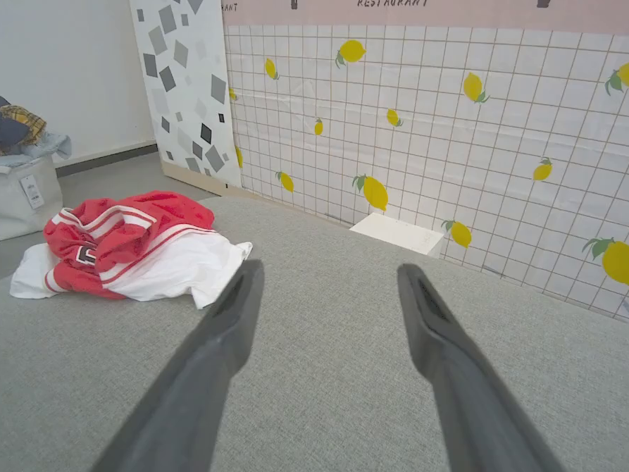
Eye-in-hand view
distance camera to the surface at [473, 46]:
71.6 cm
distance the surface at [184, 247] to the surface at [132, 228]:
6.2 cm
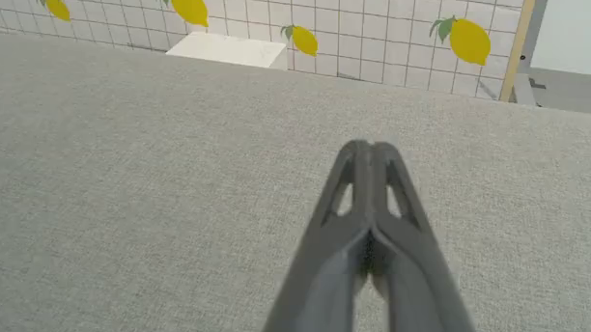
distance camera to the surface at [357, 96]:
43.0 cm
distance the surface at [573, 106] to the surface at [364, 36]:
55.1 cm
